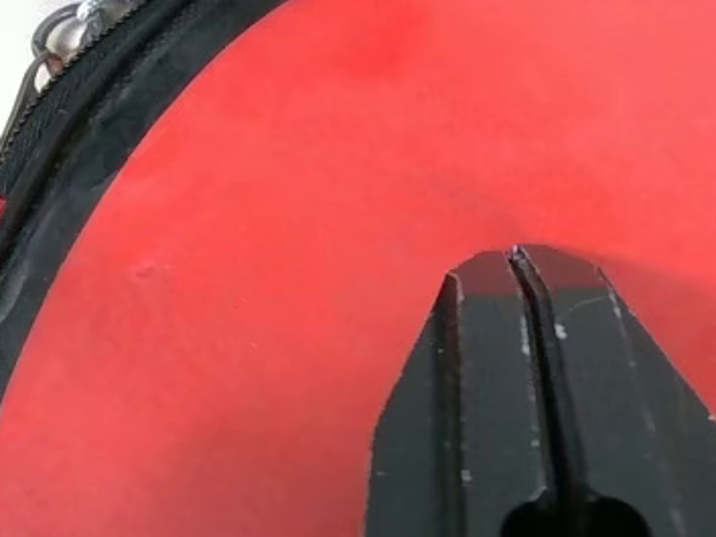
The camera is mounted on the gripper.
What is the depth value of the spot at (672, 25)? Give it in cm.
roughly 11.4 cm
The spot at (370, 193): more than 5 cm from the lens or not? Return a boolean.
true
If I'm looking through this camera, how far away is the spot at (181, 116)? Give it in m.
roughly 0.120 m
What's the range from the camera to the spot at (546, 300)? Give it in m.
roughly 0.079 m
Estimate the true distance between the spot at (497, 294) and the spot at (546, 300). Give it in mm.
roughly 5 mm
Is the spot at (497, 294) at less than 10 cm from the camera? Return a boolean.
true
